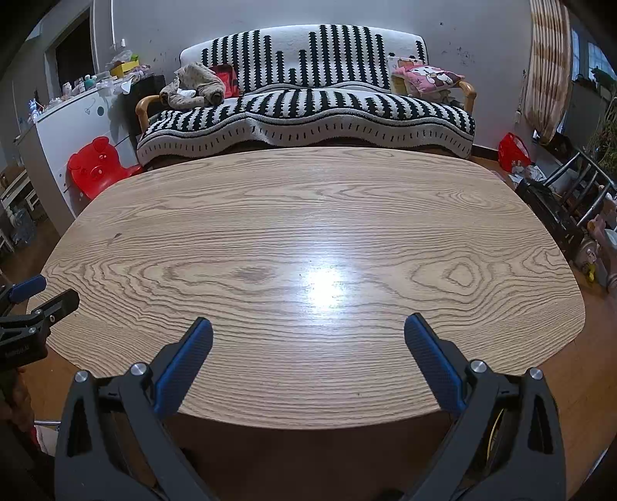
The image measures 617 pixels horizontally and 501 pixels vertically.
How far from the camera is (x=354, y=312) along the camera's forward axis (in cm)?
23.5

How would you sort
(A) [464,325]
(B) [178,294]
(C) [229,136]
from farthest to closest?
(C) [229,136] → (B) [178,294] → (A) [464,325]

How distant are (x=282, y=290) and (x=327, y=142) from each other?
0.817 meters

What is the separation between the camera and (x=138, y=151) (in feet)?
2.872

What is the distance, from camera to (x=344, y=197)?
37.5cm

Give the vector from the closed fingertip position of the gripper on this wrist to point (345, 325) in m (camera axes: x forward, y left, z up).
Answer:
(0.096, -0.034, -0.036)

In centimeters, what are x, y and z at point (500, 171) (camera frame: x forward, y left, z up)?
(144.5, -164.0, 69.5)

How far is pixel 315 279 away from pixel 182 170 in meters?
0.459

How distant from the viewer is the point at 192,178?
0.462 m

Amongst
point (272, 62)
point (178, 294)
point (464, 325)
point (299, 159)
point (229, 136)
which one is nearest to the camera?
point (464, 325)

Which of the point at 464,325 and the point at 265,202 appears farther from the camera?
the point at 265,202

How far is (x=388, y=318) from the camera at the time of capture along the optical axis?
0.227 meters

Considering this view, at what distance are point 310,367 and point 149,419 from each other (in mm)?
172

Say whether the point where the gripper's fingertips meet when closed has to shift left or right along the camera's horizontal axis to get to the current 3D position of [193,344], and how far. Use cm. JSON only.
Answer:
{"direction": "left", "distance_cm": 5.2}

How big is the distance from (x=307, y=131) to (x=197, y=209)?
2.197ft

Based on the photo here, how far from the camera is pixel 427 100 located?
889 millimetres

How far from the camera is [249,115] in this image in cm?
82.7

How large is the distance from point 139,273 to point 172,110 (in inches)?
43.78

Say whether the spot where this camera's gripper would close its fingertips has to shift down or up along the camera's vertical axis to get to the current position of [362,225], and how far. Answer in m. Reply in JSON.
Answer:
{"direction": "up", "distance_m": 0.074}

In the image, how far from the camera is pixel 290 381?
188 mm

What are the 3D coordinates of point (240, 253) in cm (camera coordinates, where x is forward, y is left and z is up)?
(29.8, 9.1, -0.2)

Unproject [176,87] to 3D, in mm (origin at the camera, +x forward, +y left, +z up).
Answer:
(899, 726, 900)

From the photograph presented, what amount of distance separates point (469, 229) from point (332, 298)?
25.4cm

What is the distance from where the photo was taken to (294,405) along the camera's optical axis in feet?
0.565

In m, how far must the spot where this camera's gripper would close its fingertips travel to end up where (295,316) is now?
0.110

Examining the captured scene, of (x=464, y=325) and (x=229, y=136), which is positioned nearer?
(x=464, y=325)

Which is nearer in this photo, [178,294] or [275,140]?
[178,294]
